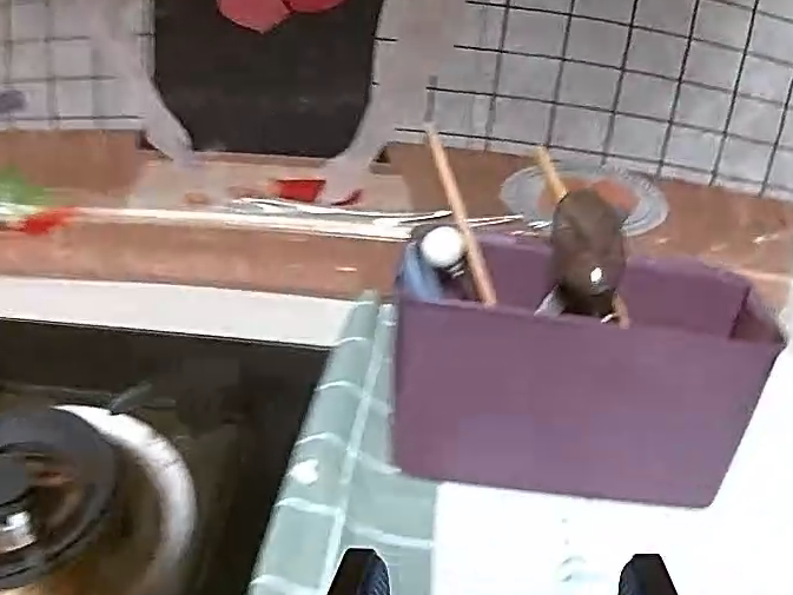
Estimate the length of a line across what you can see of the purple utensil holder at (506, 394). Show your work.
True size ≈ 17.8 cm
Opposite edges: (395, 349), (761, 390)
Size in the image = √((761 − 395)² + (390 − 349)²) = 368 px
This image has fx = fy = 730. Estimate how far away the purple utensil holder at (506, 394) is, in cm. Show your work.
Distance from the camera = focal length × true size ÷ size in the image = 730 × 17.8 ÷ 368 = 35.3 cm
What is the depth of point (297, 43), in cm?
42.8
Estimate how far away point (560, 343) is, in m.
0.328
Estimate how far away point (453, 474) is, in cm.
37.4
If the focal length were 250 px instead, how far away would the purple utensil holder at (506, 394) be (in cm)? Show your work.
Distance from the camera = focal length × true size ÷ size in the image = 250 × 17.8 ÷ 368 = 12.1 cm
